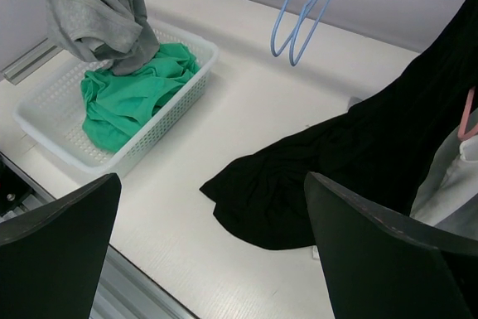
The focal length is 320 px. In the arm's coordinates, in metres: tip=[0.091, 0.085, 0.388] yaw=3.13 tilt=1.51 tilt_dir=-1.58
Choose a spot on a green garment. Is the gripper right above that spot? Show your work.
Green garment: at (134, 92)
Going straight down, the gripper lands at: (238, 312)
Error right in the picture: about -0.158 m
Error up in the picture: about 0.321 m
Picture right, in the arm's axes = (cos(yaw), sin(yaw)) = (cos(3.13), sin(3.13)) = (-1.000, 0.012)
Picture up, in the arm's axes = (-sin(yaw), cos(yaw)) = (-0.012, -1.000)
Move = error right * picture right + error up * picture up = -0.158 * (-1.000, 0.012) + 0.321 * (-0.012, -1.000) = (0.154, -0.323) m
Target = tip + move = (0.091, 0.085) + (0.154, -0.323) = (0.245, -0.238) m
Distance to move = sqrt(0.154^2 + (-0.323)^2) = 0.358 m
Lined up (within 0.02 m)? 0.358 >= 0.02, so no
